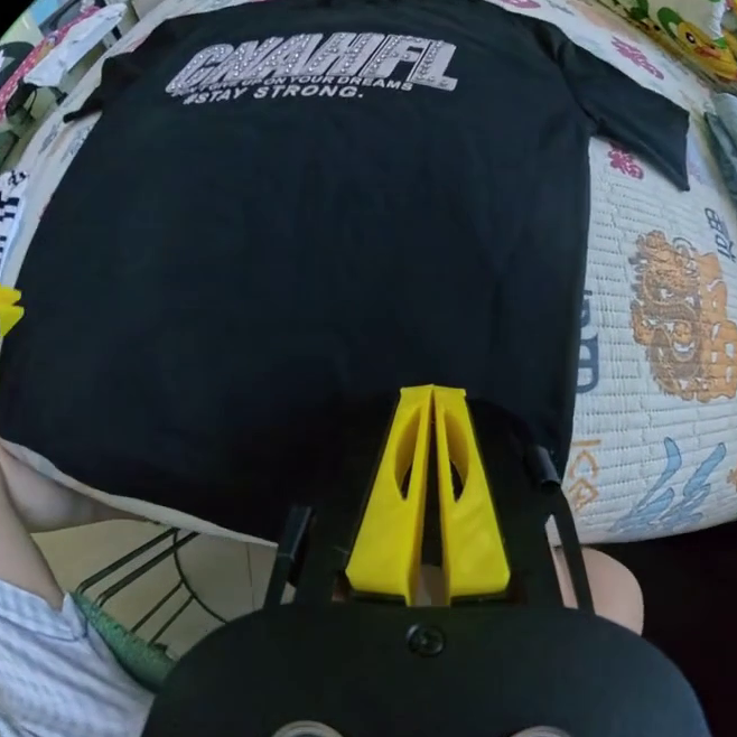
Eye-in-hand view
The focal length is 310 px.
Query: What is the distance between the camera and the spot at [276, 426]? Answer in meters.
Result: 0.221 m
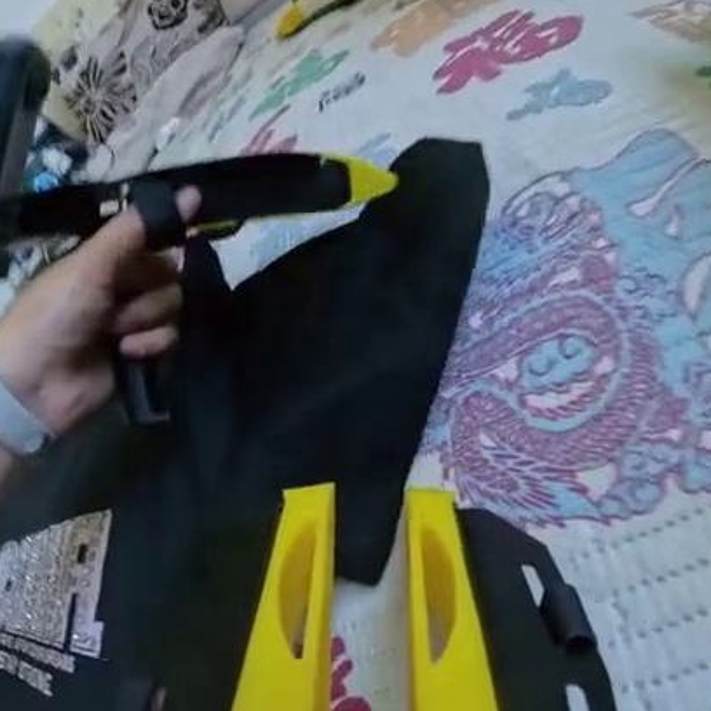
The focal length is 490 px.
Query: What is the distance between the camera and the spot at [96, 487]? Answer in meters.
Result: 0.384 m
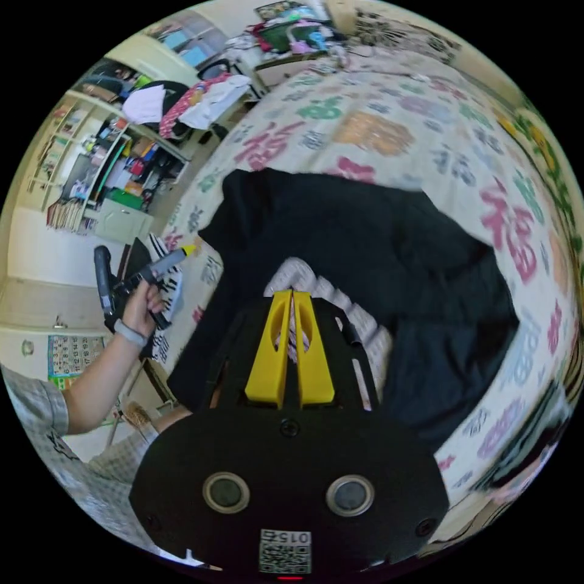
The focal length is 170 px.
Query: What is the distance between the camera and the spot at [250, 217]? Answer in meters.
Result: 0.364 m
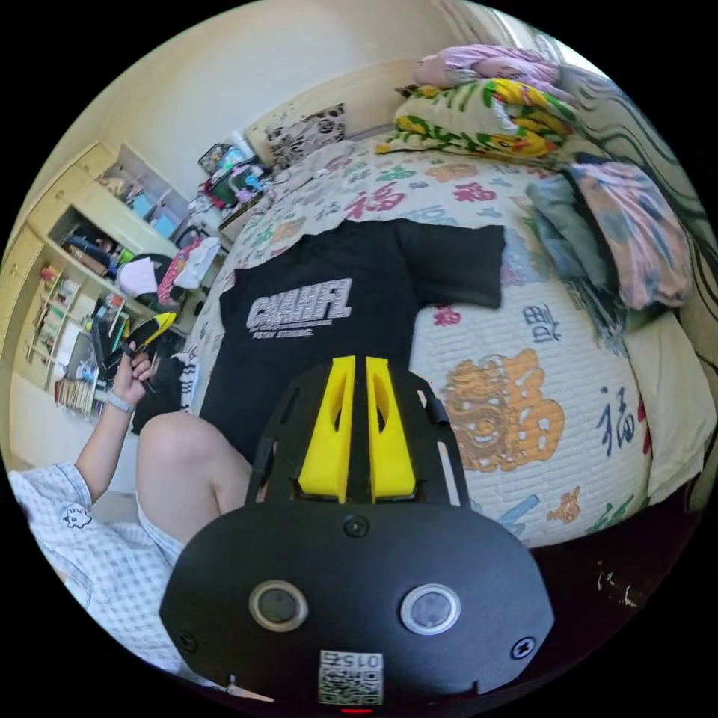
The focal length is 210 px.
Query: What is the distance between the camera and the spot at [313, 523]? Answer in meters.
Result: 0.045 m
